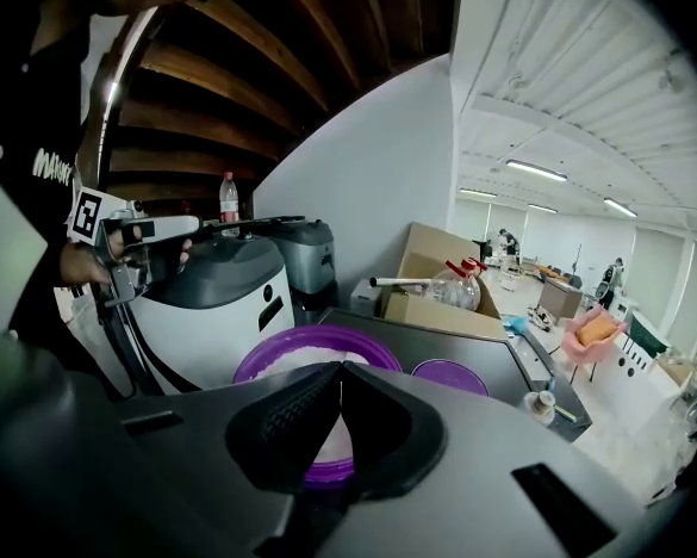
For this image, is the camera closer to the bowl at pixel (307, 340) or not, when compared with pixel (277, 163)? Yes.
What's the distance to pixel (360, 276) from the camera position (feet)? It's roughly 4.9 ft from the lens.
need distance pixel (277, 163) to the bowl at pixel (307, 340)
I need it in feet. Best guess: 5.2 ft.
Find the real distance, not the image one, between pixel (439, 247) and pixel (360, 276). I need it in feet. About 2.1 ft.
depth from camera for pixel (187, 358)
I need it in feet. Around 1.0 ft.
